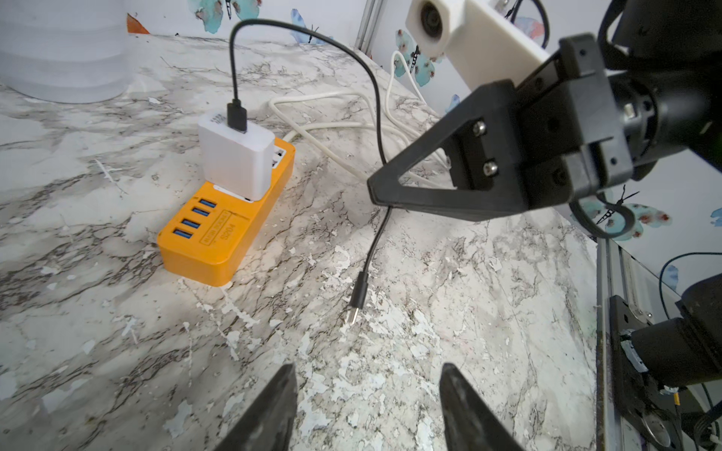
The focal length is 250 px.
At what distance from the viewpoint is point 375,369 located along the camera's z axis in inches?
8.11

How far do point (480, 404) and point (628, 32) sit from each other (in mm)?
188

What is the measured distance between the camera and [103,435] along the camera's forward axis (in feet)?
0.439

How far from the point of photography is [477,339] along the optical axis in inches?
10.30

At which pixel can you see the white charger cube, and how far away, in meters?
[234,160], 0.194 meters

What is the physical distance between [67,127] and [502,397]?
459mm

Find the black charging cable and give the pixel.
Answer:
(378, 111)

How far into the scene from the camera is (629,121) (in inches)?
4.57

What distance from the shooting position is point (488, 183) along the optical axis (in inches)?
4.96

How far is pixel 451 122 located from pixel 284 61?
0.461 metres

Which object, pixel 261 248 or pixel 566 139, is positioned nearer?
pixel 566 139

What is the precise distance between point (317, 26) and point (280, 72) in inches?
8.98

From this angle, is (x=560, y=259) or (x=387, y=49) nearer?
(x=560, y=259)

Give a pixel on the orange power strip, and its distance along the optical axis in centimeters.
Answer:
[218, 242], 18.6 centimeters

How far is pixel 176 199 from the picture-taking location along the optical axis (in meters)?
0.227

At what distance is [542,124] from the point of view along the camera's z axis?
4.37 inches

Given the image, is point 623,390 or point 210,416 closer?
point 210,416

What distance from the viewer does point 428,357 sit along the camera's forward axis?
229mm

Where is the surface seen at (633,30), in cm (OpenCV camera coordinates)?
(13.8, -9.6, 13.0)

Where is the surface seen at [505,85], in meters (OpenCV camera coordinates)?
(0.066, -0.064, 0.119)
